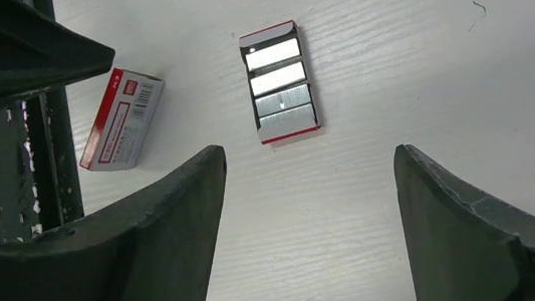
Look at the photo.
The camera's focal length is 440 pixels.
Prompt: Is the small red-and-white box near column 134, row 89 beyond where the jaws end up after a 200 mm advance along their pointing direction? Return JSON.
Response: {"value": false}

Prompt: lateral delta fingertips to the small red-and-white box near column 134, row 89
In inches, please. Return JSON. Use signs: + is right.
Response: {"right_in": -4.6}

